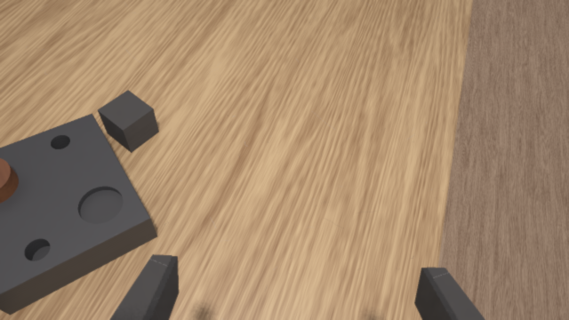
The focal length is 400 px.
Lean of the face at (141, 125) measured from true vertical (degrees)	0
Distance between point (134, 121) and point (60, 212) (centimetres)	7.6
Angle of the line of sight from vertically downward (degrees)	35
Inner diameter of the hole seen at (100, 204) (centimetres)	2.5
